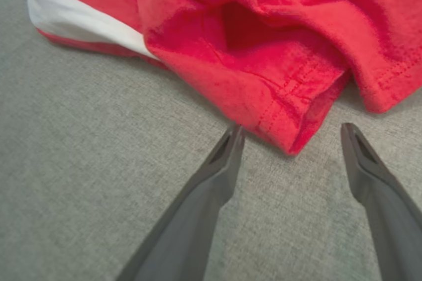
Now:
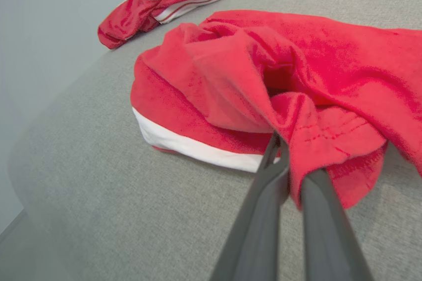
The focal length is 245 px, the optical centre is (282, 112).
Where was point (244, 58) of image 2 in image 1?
moved
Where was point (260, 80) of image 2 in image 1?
moved
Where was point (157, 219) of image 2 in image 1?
[18, 131]
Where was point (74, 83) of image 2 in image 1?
out of view
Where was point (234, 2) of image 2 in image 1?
out of view
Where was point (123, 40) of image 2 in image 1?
out of view
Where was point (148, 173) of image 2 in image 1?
[21, 71]
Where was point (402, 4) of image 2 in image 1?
out of view
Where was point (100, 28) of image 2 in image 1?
out of view
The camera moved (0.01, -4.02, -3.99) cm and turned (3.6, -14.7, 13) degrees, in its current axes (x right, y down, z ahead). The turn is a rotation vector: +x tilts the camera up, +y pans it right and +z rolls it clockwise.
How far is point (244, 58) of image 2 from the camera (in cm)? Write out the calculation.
Same point in image 1: it moved, so can't triangulate
Depth by eye ≈ 11.9 cm
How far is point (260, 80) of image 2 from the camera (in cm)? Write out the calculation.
Same point in image 1: it moved, so can't triangulate
Depth by eye ≈ 11.5 cm
